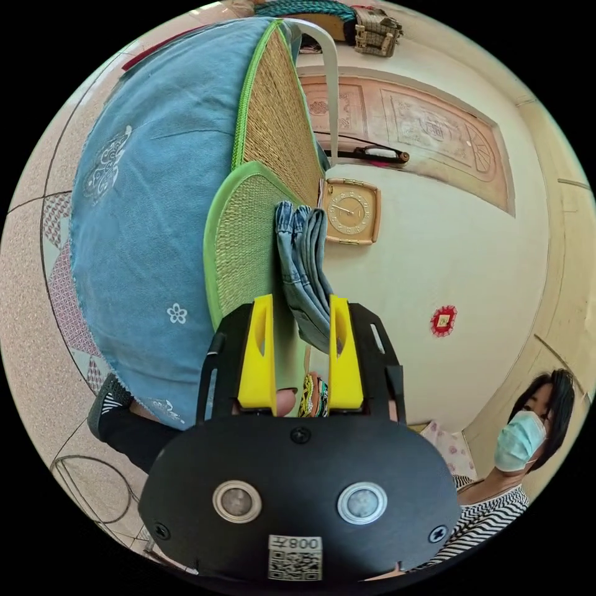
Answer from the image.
The range from the camera to the spot at (151, 329) is 14.9 cm.
The spot at (345, 387) appears at a camera distance of 6.7 cm.
Relative to the camera, the spot at (377, 293) sits at a depth of 118.6 cm.
From the lens, the spot at (350, 390) is about 6.6 cm away.
The scene depth at the spot at (426, 328) is 120.8 cm.
Looking at the spot at (353, 393) and the spot at (345, 202), the camera sits closer to the spot at (353, 393).
The distance separating the spot at (353, 393) and the spot at (377, 293) is roughly 124.2 cm.
